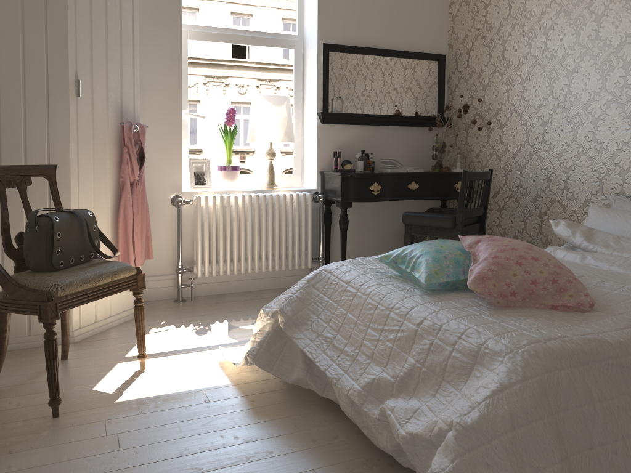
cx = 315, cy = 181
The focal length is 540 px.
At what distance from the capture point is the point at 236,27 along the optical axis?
391cm

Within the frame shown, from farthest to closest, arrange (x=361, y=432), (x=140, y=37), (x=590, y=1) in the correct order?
(x=140, y=37) → (x=590, y=1) → (x=361, y=432)

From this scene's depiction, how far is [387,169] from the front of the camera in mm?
3869

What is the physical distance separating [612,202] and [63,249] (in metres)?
2.72

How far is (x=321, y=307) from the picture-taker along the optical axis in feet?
6.79

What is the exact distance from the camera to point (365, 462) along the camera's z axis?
1.67 m

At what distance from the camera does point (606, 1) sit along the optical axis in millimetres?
3011

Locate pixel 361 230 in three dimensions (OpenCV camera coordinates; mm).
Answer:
(344, 362, 4078)

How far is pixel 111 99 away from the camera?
9.59 ft

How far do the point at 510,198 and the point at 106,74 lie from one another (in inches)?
105

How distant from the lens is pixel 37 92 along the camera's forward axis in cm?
260

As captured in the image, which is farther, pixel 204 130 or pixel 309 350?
pixel 204 130

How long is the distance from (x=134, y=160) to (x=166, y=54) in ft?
2.76

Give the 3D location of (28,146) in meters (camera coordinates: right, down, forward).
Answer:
(-1.37, -0.17, 2.60)

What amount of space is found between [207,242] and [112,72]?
46.4 inches

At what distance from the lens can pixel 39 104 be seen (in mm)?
2609

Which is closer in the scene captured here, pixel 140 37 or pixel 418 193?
pixel 140 37

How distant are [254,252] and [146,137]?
40.2 inches

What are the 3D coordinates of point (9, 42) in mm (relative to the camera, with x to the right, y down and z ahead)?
(-1433, -654, 2546)

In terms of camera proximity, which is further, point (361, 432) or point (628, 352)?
point (361, 432)

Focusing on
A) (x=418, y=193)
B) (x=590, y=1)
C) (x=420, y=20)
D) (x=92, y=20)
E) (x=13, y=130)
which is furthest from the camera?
(x=420, y=20)

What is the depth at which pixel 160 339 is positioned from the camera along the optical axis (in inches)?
109

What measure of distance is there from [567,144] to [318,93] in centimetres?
166
